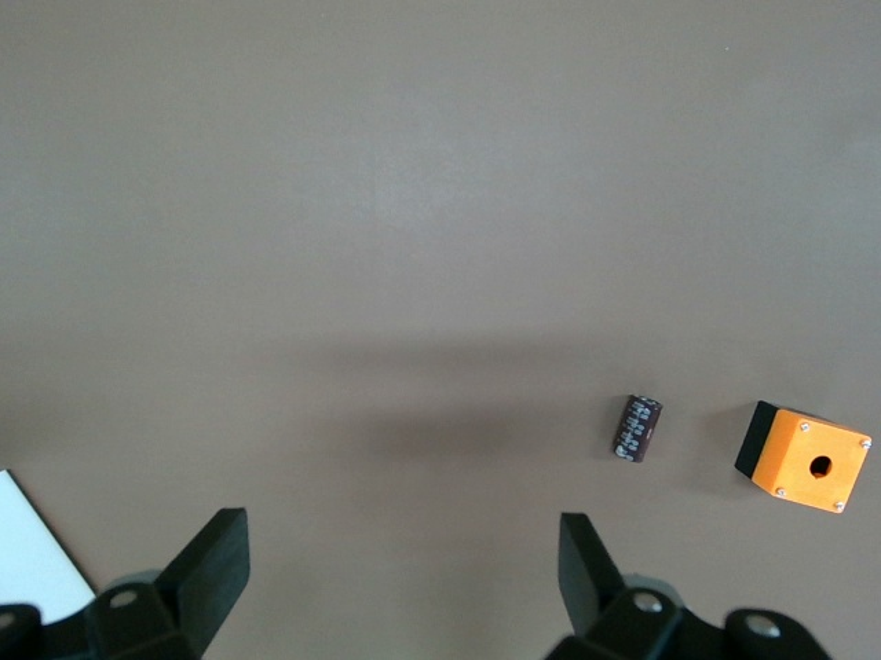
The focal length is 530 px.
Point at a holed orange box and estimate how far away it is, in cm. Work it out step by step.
Position in the image: (810, 457)
Opposite edges: (787, 501), (815, 418)
Span in pixels = sqrt((815 - 787)**2 + (501 - 418)**2) = 88 px
True span ~ 8.2 cm
Distance = focal length * true span / span in pixels = 530 * 8.2 / 88 = 49.4 cm
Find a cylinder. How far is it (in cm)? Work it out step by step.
Position in the image: (638, 428)
Opposite edges: (624, 458), (647, 397)
Span in pixels = sqrt((647 - 624)**2 + (458 - 397)**2) = 65 px
True span ~ 6.3 cm
Distance = focal length * true span / span in pixels = 530 * 6.3 / 65 = 51.4 cm
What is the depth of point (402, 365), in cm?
53.0
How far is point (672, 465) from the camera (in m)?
0.548
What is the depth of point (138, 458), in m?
0.544
